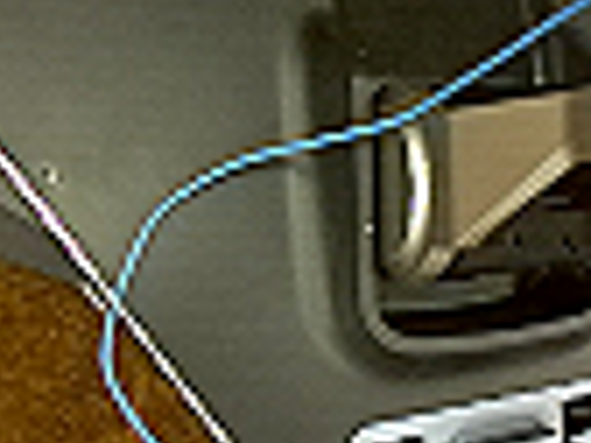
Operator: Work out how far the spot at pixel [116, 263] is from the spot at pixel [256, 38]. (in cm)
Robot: 16.1
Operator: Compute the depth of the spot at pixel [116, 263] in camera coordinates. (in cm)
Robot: 37.7
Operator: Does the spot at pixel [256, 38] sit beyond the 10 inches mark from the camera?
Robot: yes
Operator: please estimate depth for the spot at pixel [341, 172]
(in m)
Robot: 0.390
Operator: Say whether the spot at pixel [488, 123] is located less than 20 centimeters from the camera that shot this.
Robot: no
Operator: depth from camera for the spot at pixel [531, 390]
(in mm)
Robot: 449
